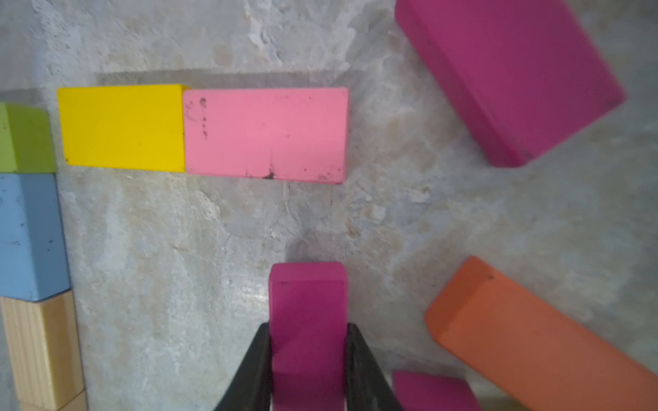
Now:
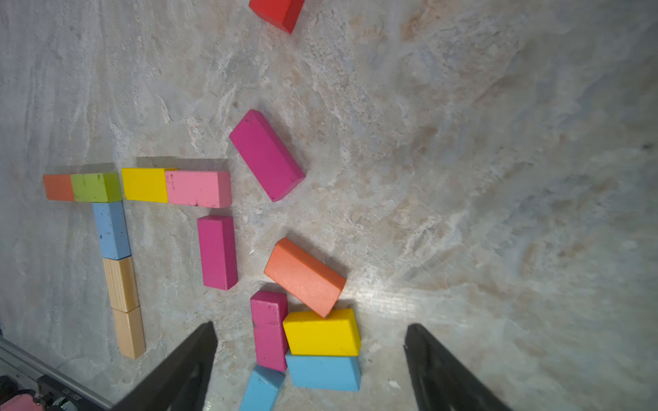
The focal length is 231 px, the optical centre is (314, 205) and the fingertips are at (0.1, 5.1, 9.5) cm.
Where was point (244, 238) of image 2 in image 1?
[369, 258]
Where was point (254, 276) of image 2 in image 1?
[386, 342]
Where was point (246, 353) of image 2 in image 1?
out of view
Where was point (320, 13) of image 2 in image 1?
out of view
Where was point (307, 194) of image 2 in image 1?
[574, 153]
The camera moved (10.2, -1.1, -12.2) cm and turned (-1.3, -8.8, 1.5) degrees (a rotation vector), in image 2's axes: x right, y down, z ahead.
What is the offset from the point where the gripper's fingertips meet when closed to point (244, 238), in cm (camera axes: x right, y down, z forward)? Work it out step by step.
Same point in image 1: (369, 258)
Lens distortion: small
With the camera's turn undone = (369, 258) rotated by (1.3, 8.8, -1.5) degrees = (409, 253)
Disparity in x = 409 - 244 = 165 px
Pixels from centre = 409 - 314 = 95 px
Depth = (focal length * move right - pixels from centre * move ahead) / disparity = (231 * 10.2 - 95 * (-12.2)) / 165 = (2356.2 - (-1159)) / 165 = 3515.2 / 165 = 21.3 cm
Right of the camera = (x - centre x) * depth / focal length = (244 - 314) * 21.3 / 231 = -6.5 cm
Down from the camera = (y - centre y) * depth / focal length = (238 - 205) * 21.3 / 231 = 3.0 cm
From the fingertips = (right, down, depth) - fingertips = (-6.5, 3.0, 21.3) - (0.1, 5.1, 9.5) = (-6.6, -2.1, 11.8) cm
Between the fingers? no
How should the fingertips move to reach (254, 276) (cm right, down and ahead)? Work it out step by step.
Same point in image 1: (386, 342)
Lens distortion: small
With the camera's turn undone = (386, 342) rotated by (1.3, 8.8, -1.5) degrees = (430, 341)
Disparity in x = 430 - 254 = 176 px
Pixels from centre = 430 - 314 = 116 px
Depth = (focal length * move right - pixels from centre * move ahead) / disparity = (231 * 10.2 - 116 * (-12.2)) / 176 = (2356.2 - (-1415.2)) / 176 = 3771.4 / 176 = 21.4 cm
Right of the camera ≈ -5.6 cm
Down from the camera ≈ 6.2 cm
From the fingertips = (right, down, depth) - fingertips = (-5.6, 6.2, 21.4) - (0.1, 5.1, 9.5) = (-5.7, 1.1, 11.9) cm
Between the fingers? no
